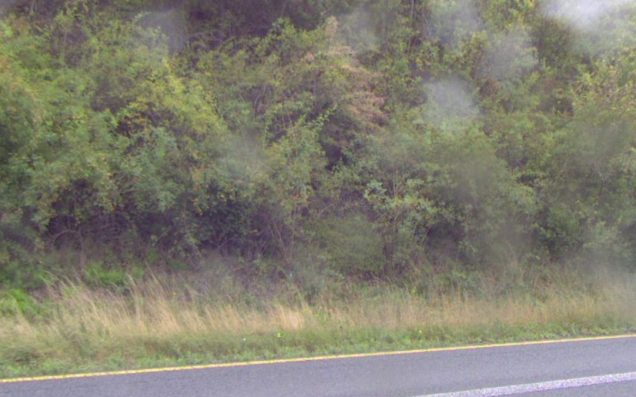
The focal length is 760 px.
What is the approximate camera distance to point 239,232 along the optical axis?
14.4 metres

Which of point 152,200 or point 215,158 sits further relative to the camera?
point 215,158

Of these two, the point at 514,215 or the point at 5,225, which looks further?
the point at 514,215

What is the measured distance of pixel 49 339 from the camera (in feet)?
29.5

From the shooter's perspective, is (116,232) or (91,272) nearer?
(91,272)

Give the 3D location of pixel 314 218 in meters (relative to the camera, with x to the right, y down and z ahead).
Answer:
(-0.09, 0.41, 15.35)

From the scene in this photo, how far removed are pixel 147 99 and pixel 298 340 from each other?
6.46 meters

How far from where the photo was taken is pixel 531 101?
24134mm

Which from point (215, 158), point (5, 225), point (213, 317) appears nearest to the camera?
point (213, 317)

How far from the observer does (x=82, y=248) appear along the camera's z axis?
12.7 m

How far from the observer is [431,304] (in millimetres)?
13227

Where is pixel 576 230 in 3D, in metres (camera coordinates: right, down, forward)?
(6.51, 0.79, 19.64)

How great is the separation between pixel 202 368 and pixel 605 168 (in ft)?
46.7

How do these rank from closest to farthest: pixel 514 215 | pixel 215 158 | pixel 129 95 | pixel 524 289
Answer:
pixel 215 158
pixel 129 95
pixel 524 289
pixel 514 215

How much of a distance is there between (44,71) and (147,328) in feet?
19.4

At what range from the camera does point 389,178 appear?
16516 millimetres

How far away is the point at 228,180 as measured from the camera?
13.2 metres

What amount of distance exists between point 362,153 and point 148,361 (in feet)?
29.0

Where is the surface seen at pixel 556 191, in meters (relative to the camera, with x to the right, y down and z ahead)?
(6.06, -0.16, 19.81)

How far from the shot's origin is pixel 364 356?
32.2ft

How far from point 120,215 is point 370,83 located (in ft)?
28.1

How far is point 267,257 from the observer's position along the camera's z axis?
14.2m

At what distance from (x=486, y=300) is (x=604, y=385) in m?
5.64
